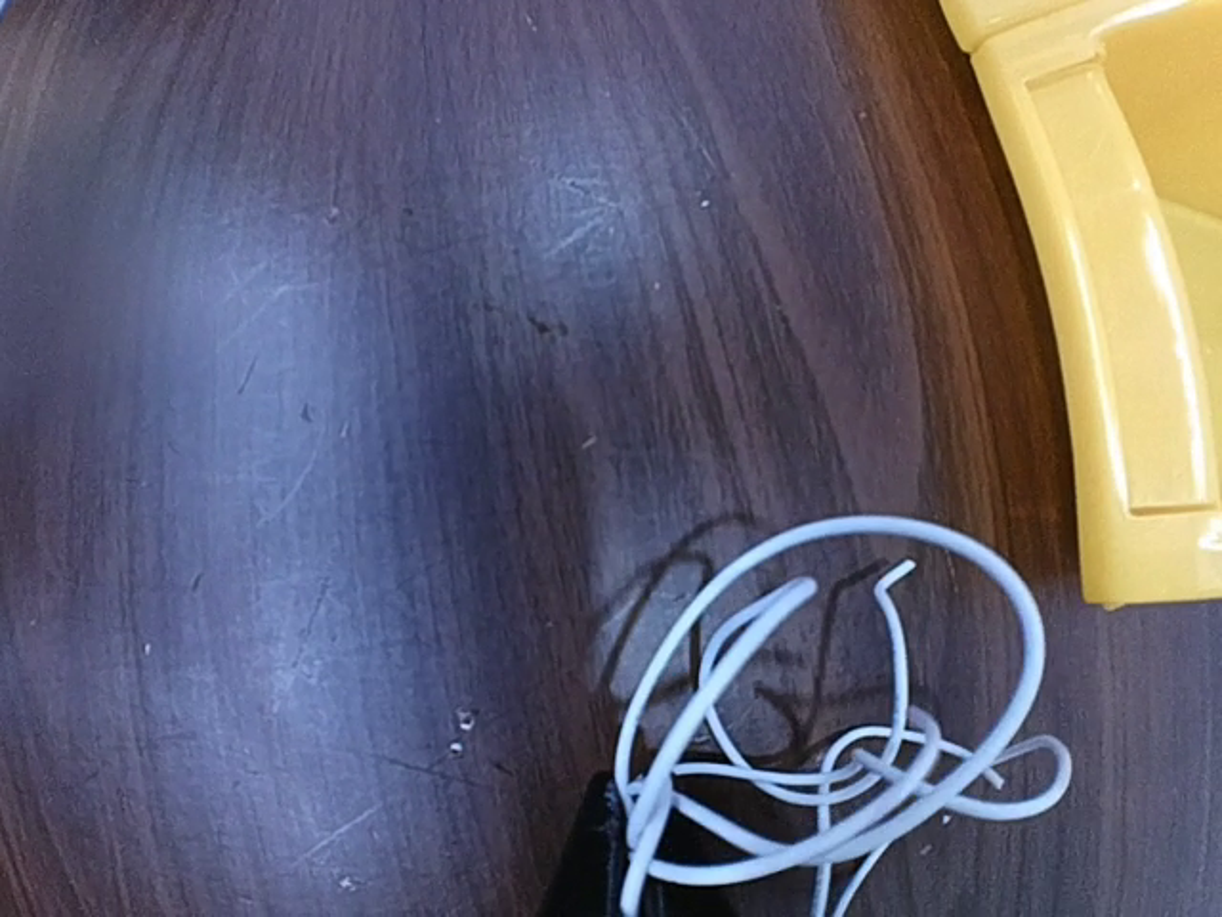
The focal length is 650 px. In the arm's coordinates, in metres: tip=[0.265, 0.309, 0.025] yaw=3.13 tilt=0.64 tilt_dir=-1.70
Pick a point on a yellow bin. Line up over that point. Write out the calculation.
Yellow bin: pixel (1100, 86)
Going straight down, the gripper lands at: (623, 778)
Gap right in the image ≈ 0.096 m
Gap up in the image ≈ 0.125 m
Image right, in the arm's axes = (cos(yaw), sin(yaw)) = (cos(3.13), sin(3.13)) = (-1.000, 0.012)
Image up, in the arm's axes = (-sin(yaw), cos(yaw)) = (-0.012, -1.000)
Move = gap right × image right + gap up × image up = 0.096 × (-1.000, 0.012) + 0.125 × (-0.012, -1.000) = (-0.098, -0.124) m
Goal = tip + move = (0.265, 0.309) + (-0.098, -0.124) = (0.167, 0.185) m
Distance to move = √((-0.098)² + (-0.124)²) = 0.158 m
Lined up already (within 0.02 m)? 0.158 ≥ 0.02, so no
